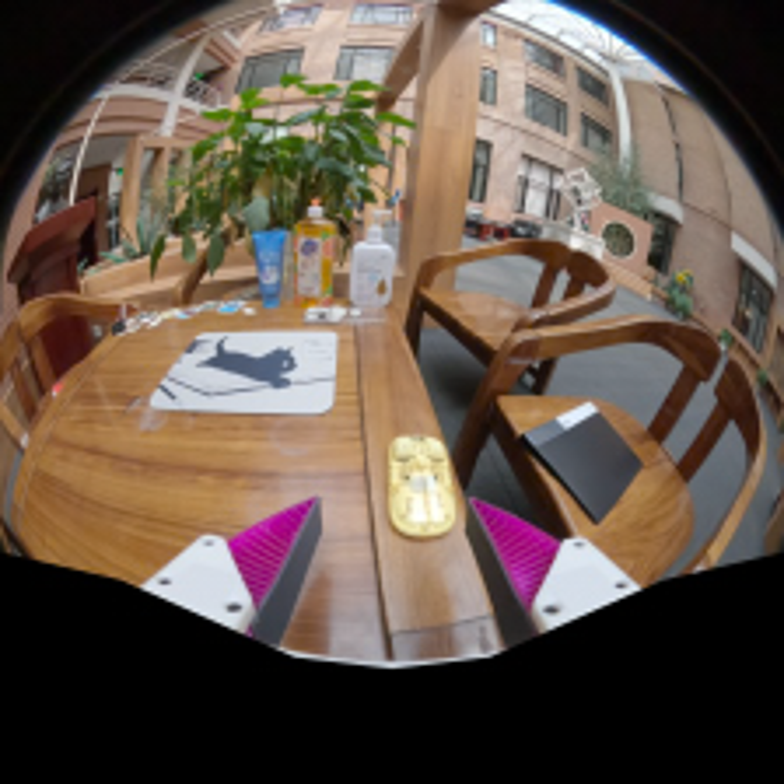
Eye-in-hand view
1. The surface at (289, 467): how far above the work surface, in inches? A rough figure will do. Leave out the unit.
0
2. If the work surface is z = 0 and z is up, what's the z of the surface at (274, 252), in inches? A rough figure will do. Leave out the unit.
4
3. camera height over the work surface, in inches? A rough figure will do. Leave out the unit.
9
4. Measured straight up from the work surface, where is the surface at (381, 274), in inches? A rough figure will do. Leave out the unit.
3
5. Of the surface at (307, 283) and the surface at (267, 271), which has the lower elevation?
surface at (307, 283)
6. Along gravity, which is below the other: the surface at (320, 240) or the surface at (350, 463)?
surface at (350, 463)
